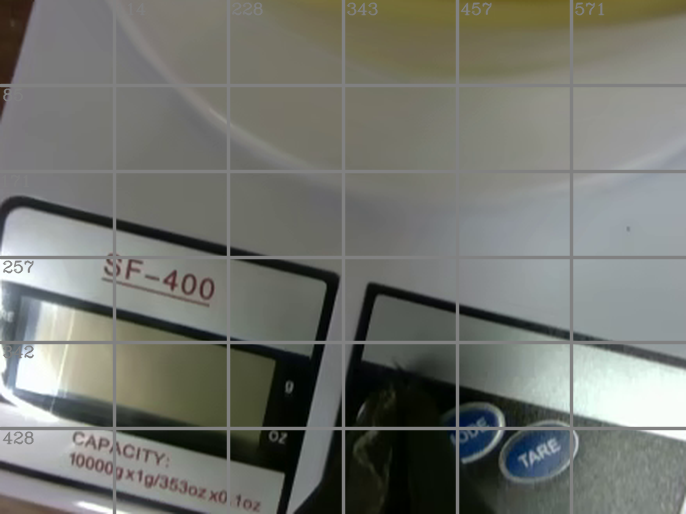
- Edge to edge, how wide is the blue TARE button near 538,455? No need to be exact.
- 11 mm.
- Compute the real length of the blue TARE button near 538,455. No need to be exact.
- 16 mm.
